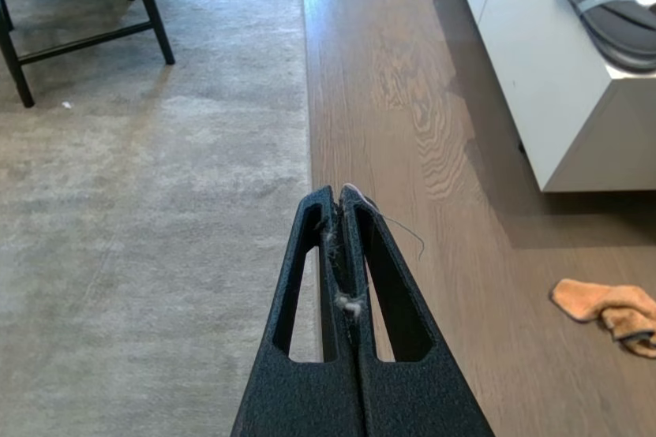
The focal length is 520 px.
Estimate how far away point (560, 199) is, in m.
1.19
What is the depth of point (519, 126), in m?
1.16
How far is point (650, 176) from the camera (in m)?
1.03
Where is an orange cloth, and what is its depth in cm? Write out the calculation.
Position in the image: (619, 304)
Opposite edges: (606, 327), (630, 286)
Span in pixels = sqrt((630 - 606)^2 + (327 - 286)^2) = 48 px
True span ≈ 9.7 cm
Distance = focal length * true span / span in pixels = 520 * 9.7 / 48 = 105.1 cm
